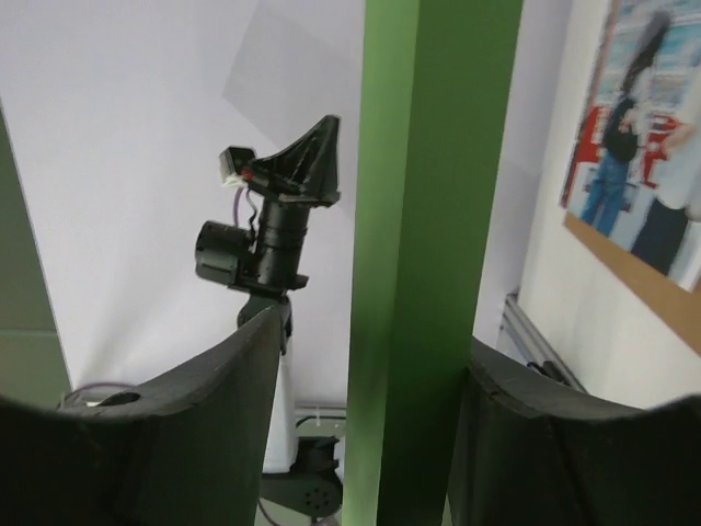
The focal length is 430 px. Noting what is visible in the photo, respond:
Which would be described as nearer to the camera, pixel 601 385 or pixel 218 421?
pixel 218 421

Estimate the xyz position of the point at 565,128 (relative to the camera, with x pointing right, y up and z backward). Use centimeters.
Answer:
(32.7, 21.3, -66.0)

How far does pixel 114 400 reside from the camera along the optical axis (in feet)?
0.23

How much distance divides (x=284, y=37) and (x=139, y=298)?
56.5 cm

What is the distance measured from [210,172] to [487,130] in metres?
0.76

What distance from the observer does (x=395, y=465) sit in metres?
0.10

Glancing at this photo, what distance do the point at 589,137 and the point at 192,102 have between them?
24.81 inches

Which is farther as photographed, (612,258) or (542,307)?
(542,307)

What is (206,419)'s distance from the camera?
73 millimetres

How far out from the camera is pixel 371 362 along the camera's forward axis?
101mm

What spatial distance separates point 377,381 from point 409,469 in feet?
0.08

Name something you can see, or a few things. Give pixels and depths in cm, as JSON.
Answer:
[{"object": "green bar", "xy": [433, 219], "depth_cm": 8.2}]

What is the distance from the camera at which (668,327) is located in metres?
0.42

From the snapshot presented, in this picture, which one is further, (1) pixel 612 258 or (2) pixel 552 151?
(2) pixel 552 151

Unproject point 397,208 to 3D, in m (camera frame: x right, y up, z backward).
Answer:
(0.008, 0.011, -0.083)

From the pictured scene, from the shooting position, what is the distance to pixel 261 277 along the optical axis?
0.51m

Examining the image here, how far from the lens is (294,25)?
0.70m

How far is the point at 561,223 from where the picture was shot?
661 millimetres
